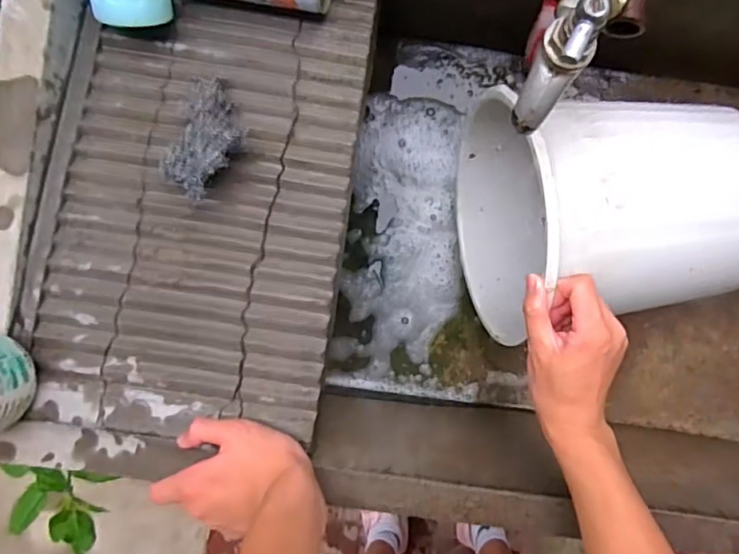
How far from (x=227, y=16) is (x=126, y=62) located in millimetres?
93

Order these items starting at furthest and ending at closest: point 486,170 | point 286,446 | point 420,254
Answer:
point 420,254
point 486,170
point 286,446

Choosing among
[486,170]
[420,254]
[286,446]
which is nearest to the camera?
[286,446]

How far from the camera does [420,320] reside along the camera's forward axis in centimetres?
67.7

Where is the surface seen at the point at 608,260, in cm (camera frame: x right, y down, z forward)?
(18.7, -1.3, 43.9)

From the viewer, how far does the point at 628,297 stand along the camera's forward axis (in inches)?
17.81

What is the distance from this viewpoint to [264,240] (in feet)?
1.635

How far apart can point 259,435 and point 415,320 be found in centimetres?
26.8

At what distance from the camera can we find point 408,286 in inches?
26.67

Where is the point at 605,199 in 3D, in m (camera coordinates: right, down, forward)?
(0.182, -0.060, 0.430)

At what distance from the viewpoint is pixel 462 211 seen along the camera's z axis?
63.0 centimetres

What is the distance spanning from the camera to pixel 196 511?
0.461 m

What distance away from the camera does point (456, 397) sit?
674 mm

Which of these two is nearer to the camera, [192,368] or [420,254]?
[192,368]

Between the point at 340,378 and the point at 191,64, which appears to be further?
the point at 340,378

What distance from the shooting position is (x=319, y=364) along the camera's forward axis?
49.1 cm

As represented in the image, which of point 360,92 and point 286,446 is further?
point 360,92

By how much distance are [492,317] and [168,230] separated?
31.2 centimetres

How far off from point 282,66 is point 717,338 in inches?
22.17

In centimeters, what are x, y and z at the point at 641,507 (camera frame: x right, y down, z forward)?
(18.6, 15.7, 38.4)

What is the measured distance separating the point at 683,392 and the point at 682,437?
5.2 cm

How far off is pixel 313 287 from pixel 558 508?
267mm

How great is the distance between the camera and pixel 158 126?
20.28 inches
